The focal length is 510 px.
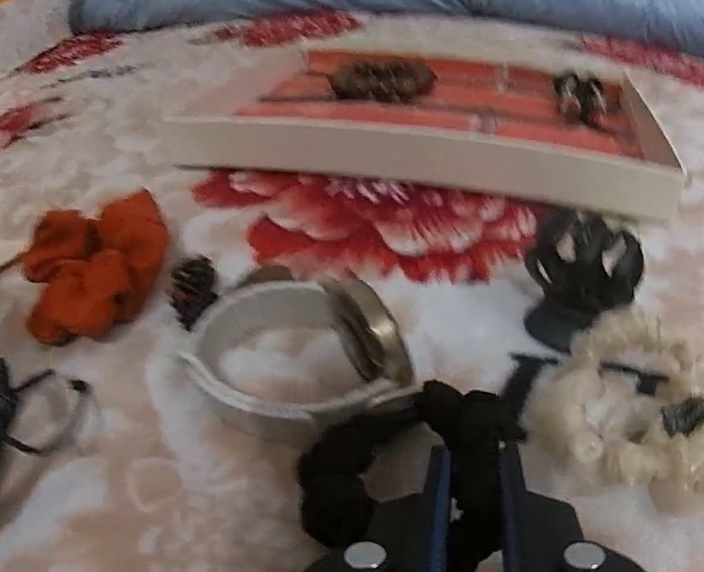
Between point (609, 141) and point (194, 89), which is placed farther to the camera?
point (194, 89)

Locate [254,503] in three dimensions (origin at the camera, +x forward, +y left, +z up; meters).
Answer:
(0.139, 0.031, -0.062)

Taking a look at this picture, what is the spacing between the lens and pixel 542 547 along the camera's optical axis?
0.238 feet

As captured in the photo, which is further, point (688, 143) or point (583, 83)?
point (583, 83)

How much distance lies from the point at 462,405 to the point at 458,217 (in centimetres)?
14.9

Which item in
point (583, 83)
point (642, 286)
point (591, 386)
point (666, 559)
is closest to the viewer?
point (666, 559)

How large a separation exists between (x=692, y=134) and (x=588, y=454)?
1.199ft

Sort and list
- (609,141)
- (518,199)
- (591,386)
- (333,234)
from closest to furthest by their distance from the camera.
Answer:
(591,386)
(333,234)
(518,199)
(609,141)

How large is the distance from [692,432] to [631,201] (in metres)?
0.17

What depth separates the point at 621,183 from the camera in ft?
0.81

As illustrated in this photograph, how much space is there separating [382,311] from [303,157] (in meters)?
0.17

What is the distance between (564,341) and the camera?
0.608ft

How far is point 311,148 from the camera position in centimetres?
29.7

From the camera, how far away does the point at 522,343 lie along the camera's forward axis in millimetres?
190

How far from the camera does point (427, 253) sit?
24.1 centimetres

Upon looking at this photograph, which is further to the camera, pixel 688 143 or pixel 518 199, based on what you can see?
pixel 688 143

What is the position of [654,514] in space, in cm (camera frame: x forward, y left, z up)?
(12.0, -8.7, -6.8)

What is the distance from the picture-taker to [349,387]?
18.0 centimetres

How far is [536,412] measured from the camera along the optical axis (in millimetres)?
149

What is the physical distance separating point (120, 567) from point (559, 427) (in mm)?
140

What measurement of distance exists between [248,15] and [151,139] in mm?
629

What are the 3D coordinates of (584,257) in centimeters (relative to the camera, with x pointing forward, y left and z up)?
(17.2, -8.4, 1.2)

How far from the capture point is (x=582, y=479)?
13.5cm
